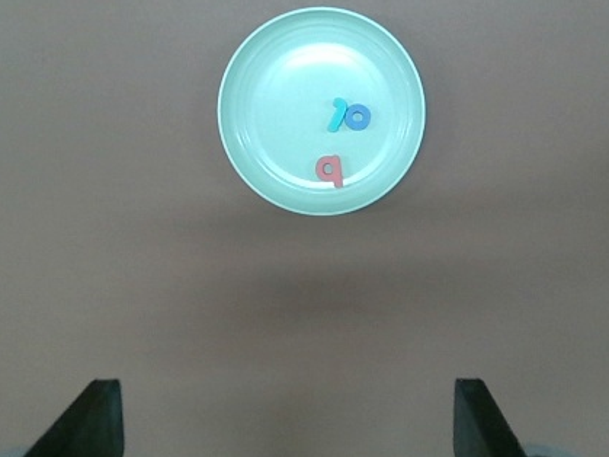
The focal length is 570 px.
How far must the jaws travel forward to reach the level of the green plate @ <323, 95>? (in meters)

~0.400 m.

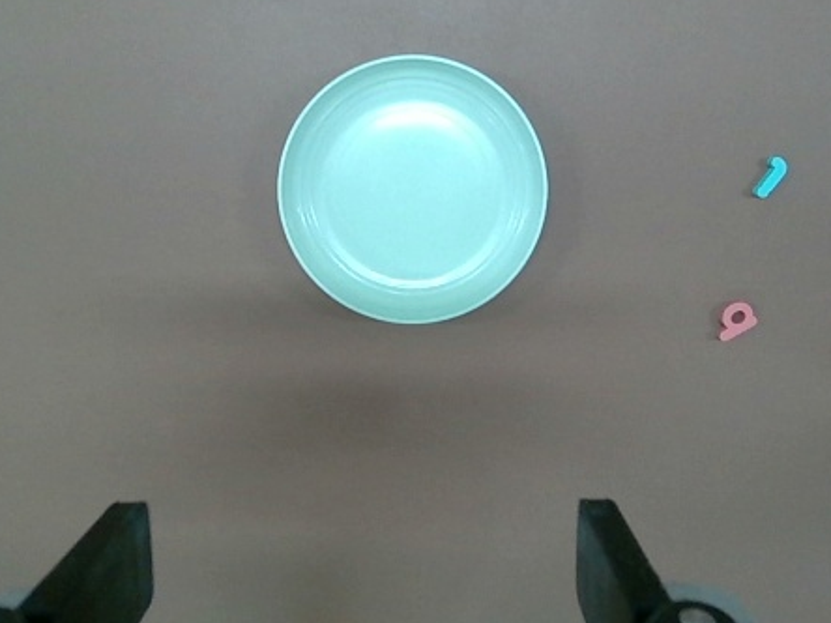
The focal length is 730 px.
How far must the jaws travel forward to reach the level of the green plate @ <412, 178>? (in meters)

~0.394 m.

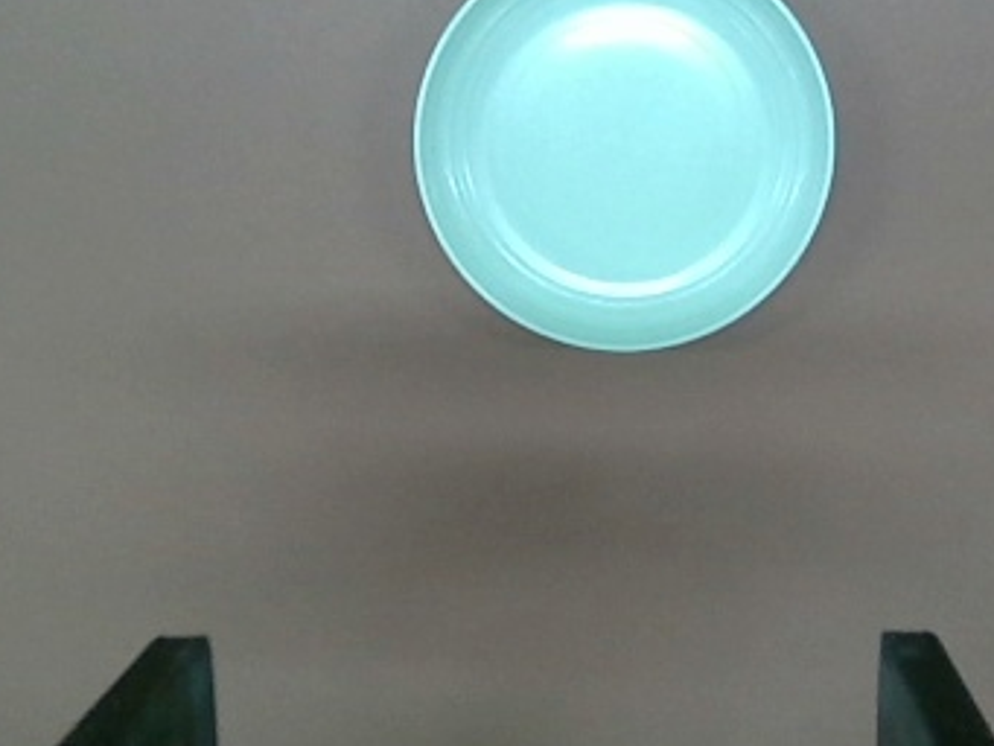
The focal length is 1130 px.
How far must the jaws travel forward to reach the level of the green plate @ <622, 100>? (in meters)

~0.394 m.

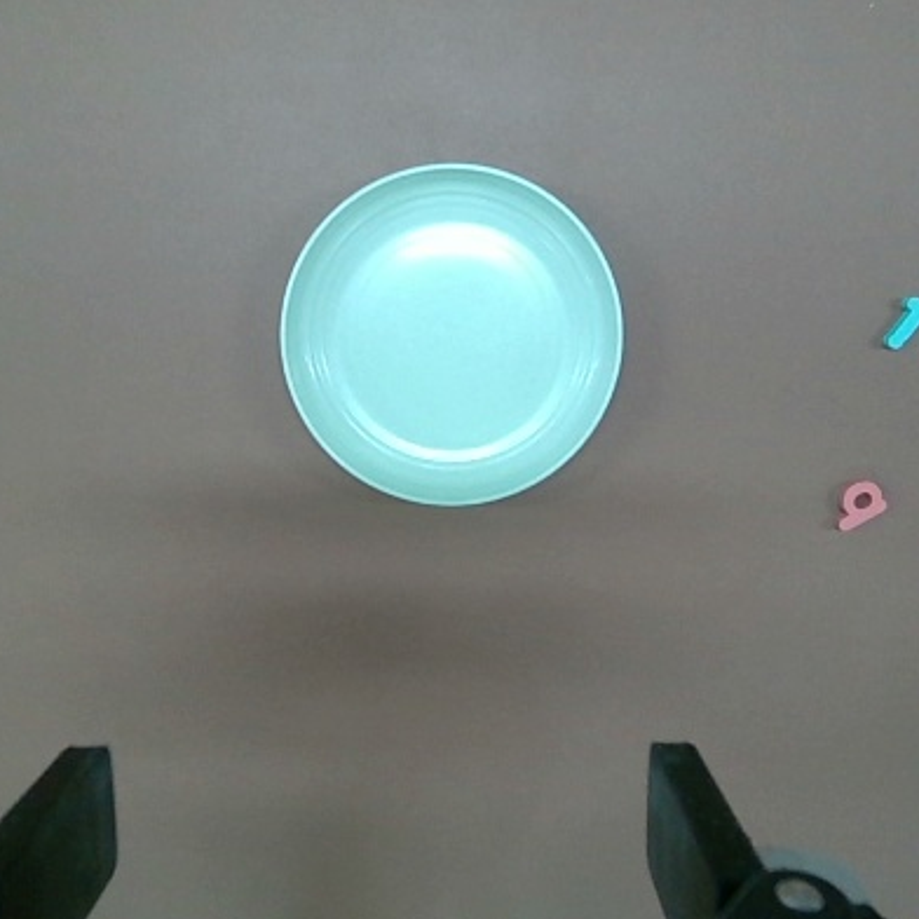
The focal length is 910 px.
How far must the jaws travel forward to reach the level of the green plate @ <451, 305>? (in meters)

~0.388 m.

